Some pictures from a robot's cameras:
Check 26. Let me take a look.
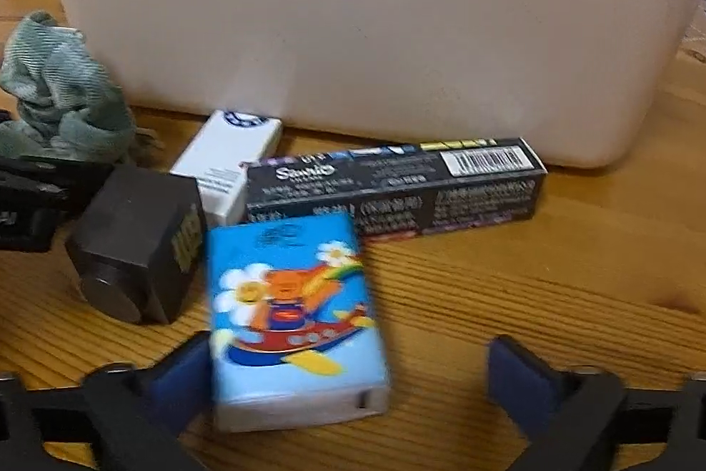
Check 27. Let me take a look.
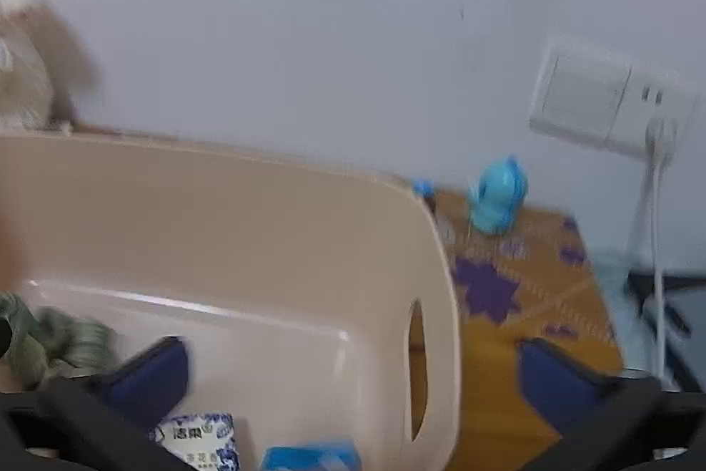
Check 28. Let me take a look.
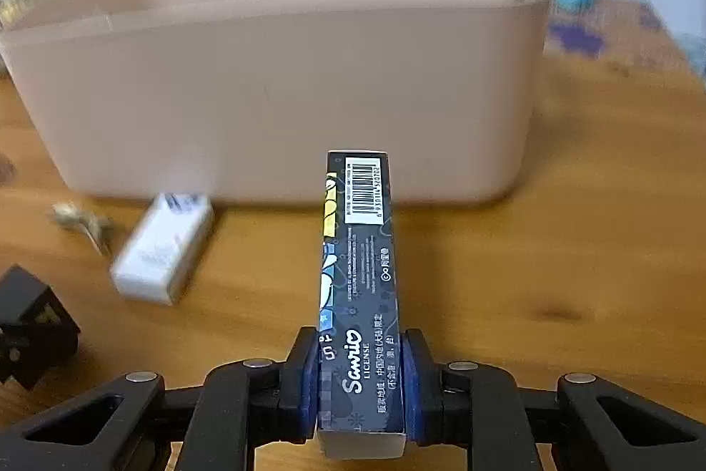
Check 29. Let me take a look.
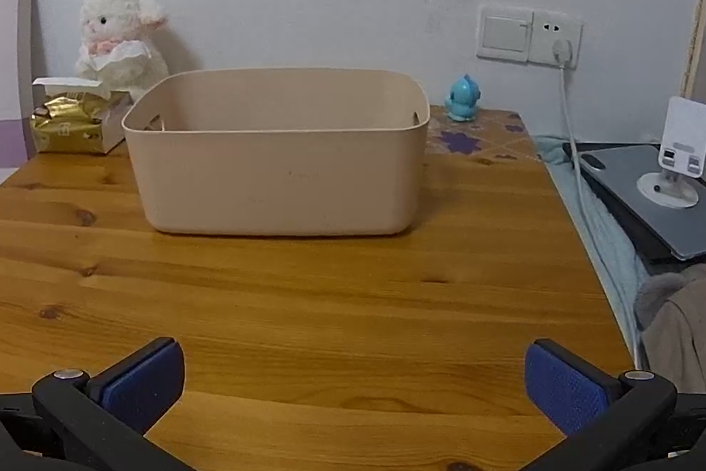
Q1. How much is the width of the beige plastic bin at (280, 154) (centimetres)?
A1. 27.6

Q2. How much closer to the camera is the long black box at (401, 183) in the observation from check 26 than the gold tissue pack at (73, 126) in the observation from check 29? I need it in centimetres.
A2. 48.7

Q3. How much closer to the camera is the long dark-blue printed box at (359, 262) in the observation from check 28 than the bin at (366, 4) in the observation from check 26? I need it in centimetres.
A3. 2.9

